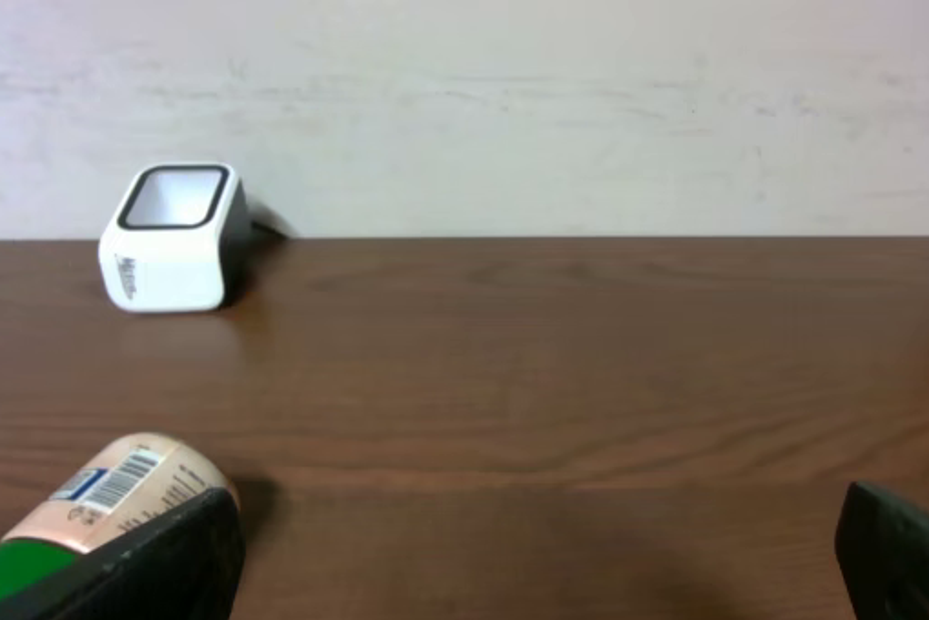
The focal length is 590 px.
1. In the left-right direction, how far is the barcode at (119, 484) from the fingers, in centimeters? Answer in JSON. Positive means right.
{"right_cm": -16}
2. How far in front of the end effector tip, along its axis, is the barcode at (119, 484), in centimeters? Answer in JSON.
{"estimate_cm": 11}
